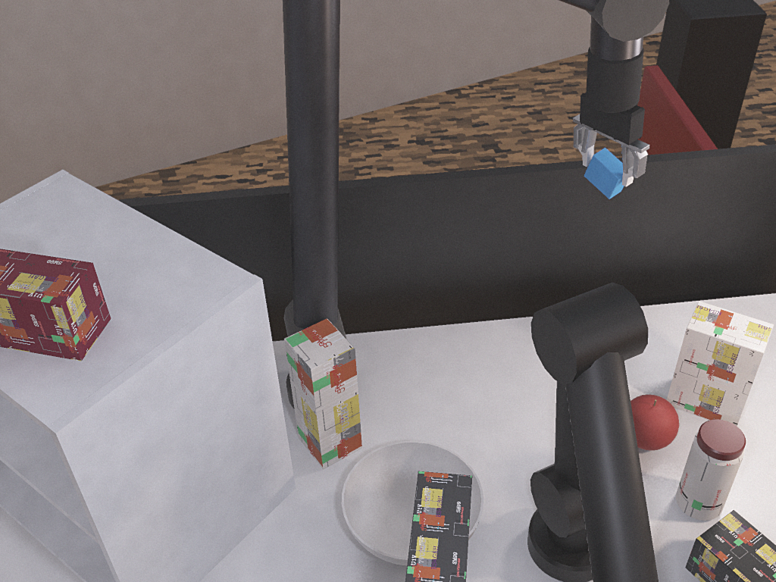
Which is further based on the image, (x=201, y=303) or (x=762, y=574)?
(x=762, y=574)

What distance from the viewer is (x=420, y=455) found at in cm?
120.1

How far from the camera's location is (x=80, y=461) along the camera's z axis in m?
0.848

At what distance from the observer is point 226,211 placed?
1326 mm

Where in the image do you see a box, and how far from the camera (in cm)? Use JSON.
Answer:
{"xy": [324, 392], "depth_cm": 114.1}

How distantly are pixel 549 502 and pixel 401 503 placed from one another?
22.9cm

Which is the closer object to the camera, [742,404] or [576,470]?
[576,470]

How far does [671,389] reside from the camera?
1286 millimetres

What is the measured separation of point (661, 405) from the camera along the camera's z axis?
1.215 m

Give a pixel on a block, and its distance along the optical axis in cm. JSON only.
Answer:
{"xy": [605, 173], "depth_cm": 116.8}

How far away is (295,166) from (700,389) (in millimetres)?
659

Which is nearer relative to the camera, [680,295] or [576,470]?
[576,470]

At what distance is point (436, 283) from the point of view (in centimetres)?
146.8

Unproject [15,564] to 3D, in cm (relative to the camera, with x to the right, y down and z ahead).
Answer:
(-47.9, 35.3, 113.7)

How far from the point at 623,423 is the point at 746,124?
3.026m

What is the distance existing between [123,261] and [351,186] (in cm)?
43.1

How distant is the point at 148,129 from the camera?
3284mm

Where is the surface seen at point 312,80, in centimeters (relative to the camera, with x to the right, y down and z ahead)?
(-8.2, -23.0, 96.5)

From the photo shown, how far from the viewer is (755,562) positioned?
103.8 cm
